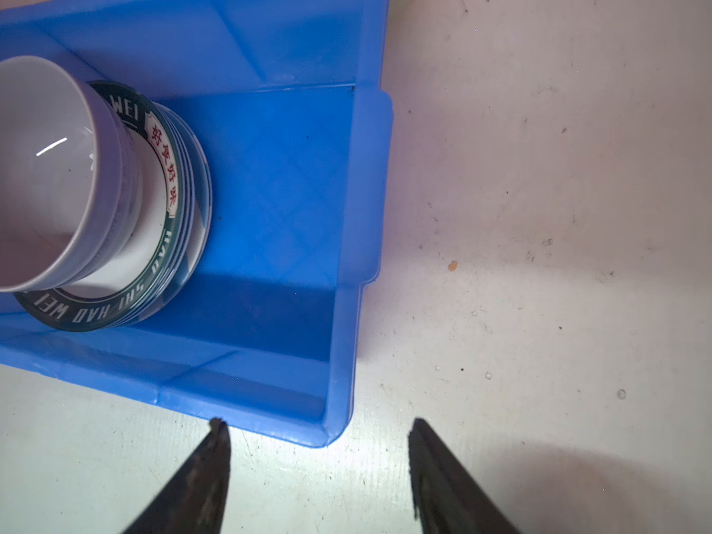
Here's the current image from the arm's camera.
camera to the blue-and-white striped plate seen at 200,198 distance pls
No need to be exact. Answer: around 0.24 meters
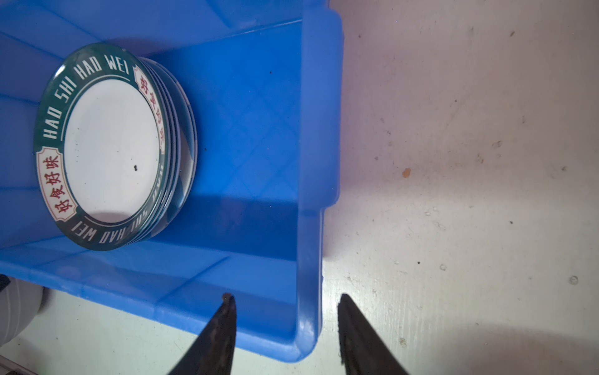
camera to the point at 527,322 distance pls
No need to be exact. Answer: around 0.15 meters
